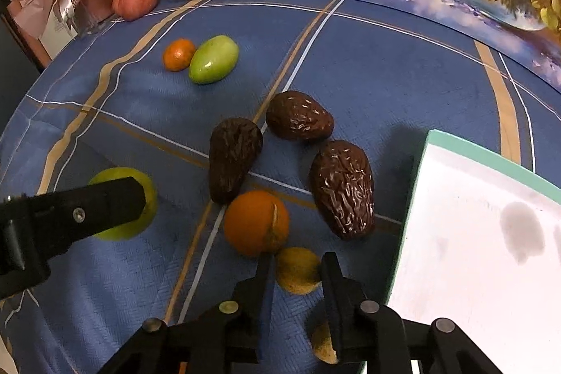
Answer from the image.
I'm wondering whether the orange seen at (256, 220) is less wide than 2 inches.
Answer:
Yes.
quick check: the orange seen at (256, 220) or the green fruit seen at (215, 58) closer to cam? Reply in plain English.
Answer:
In this photo, of the orange seen at (256, 220) and the green fruit seen at (215, 58), the one closer to the camera is the orange.
